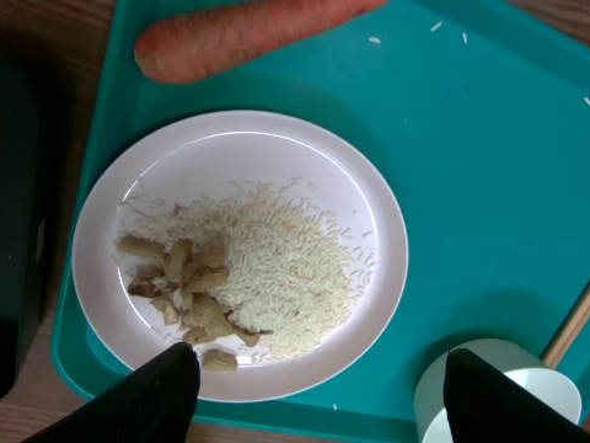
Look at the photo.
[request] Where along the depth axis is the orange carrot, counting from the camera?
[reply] About 172 mm
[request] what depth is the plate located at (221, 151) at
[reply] About 214 mm
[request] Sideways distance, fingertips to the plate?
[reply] Left: 54 mm
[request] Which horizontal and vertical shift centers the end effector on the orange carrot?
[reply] Left: 54 mm; up: 66 mm
